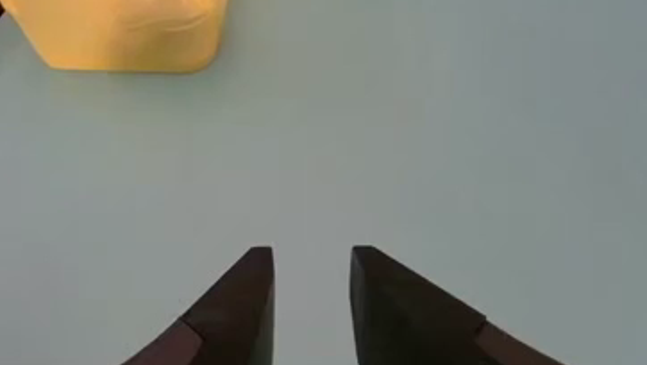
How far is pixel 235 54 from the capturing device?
1.158 feet

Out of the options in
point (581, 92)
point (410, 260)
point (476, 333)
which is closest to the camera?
point (476, 333)

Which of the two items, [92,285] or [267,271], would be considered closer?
[267,271]

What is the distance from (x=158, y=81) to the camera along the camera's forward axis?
13.28 inches

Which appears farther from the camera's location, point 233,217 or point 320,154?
point 320,154

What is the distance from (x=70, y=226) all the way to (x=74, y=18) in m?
0.117

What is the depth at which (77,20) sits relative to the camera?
1.001ft

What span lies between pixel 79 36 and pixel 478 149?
22.9 centimetres

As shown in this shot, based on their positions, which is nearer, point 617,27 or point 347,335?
point 347,335

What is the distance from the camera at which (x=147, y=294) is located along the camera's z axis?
25.7cm

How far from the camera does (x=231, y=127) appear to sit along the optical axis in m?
0.318

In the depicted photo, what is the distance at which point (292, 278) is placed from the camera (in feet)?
0.871

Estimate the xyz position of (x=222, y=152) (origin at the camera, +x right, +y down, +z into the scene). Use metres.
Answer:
(-0.055, -0.016, 0.307)

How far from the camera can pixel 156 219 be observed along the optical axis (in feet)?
0.920

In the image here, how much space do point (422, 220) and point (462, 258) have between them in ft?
0.083

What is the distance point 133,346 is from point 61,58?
0.186 metres

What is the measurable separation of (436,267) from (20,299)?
191 mm

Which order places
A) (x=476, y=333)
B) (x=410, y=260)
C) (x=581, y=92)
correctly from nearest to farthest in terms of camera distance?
(x=476, y=333)
(x=410, y=260)
(x=581, y=92)

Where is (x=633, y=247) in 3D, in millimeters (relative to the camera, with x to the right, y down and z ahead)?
(140, 30, 282)

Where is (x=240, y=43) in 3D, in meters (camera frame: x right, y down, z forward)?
(-0.053, -0.087, 0.359)

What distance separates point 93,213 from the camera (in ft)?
0.922

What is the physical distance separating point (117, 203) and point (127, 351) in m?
0.079

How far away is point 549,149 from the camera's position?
31.5cm
